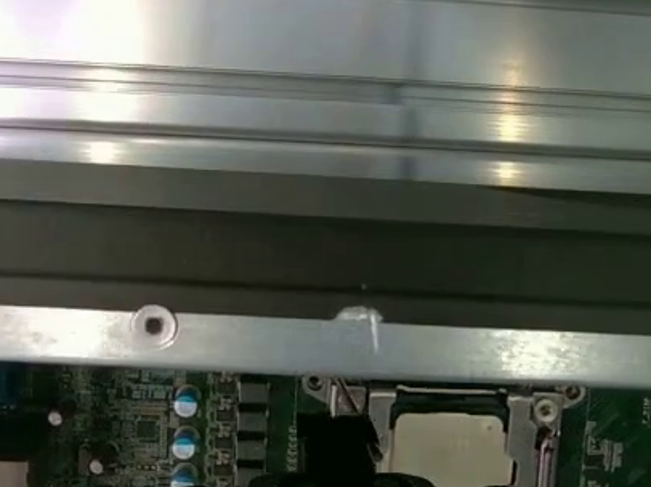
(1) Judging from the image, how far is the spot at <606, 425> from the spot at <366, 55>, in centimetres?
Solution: Around 17 centimetres, point to point.
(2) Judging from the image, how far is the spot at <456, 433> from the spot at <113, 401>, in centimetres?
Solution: Around 12 centimetres, point to point.
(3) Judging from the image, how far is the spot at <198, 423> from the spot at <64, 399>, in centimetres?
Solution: Around 5 centimetres, point to point.
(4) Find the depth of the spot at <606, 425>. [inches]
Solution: I'd say 10 inches.
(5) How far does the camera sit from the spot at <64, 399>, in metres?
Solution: That's 0.23 metres.
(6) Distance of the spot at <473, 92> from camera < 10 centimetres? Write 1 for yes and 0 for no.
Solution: 0
